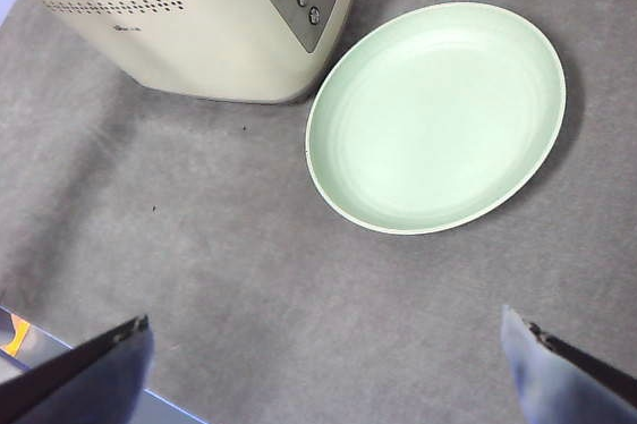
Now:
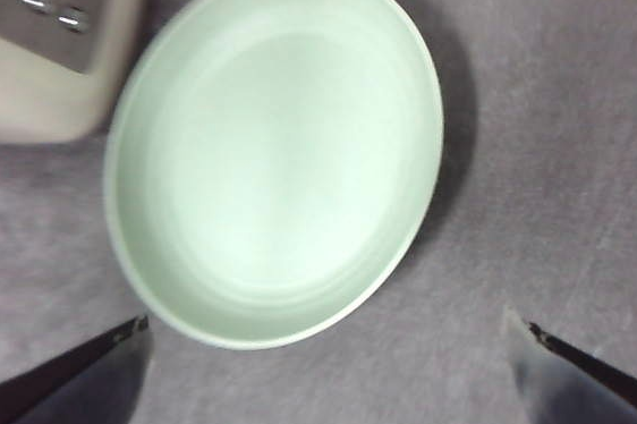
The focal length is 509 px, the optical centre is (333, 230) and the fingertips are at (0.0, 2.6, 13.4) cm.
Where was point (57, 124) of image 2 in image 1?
[273, 87]
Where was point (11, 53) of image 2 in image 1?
[280, 27]
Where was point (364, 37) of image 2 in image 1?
[512, 52]
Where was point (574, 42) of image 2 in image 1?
out of view
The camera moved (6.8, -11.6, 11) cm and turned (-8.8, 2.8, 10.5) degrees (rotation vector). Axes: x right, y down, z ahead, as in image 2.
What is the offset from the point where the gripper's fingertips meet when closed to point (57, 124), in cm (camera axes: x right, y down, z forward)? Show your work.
In image 1: (273, 87)
Lens distortion: small
Without the rotation = (273, 87) rotated by (8.8, -2.8, -10.5) degrees = (209, 14)
Parallax in x = 209 − 57 = 152 px
Pixels from centre = 209 − 333 = -124 px
Depth = (focal length × move right − pixels from centre × move ahead) ÷ parallax = (509 × 6.8 − (-124) × 11) ÷ 152 = (3461.2 − (-1364)) ÷ 152 = 4825.2 ÷ 152 = 31.7 cm
Right of the camera ≈ -17.0 cm
Down from the camera ≈ -6.6 cm
Offset = (right, down, depth) − fingertips = (-17.0, -6.6, 31.7) − (0.0, 2.6, 13.4) = (-17.0, -9.2, 18.3) cm
Would closing now pinch that exact spot? no
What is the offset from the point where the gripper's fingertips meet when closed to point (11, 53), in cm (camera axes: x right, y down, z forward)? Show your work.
In image 1: (280, 27)
Lens distortion: small
Without the rotation = (280, 27) rotated by (8.8, -2.8, -10.5) degrees = (203, -55)
Parallax in x = 203 − 11 = 192 px
Pixels from centre = 203 − 333 = -130 px
Depth = (focal length × move right − pixels from centre × move ahead) ÷ parallax = (509 × 6.8 − (-130) × 11) ÷ 192 = (3461.2 − (-1430)) ÷ 192 = 4891.2 ÷ 192 = 25.5 cm
Right of the camera = (x − centre x) × depth ÷ focal length = (11 − 333) × 25.5 ÷ 509 = -16.1 cm
Down from the camera = (y − centre y) × depth ÷ focal length = (53 − 230) × 25.5 ÷ 509 = -8.9 cm
Offset = (right, down, depth) − fingertips = (-16.1, -8.9, 25.5) − (0.0, 2.6, 13.4) = (-16.1, -11.5, 12.1) cm
Would closing now pinch that exact spot? no
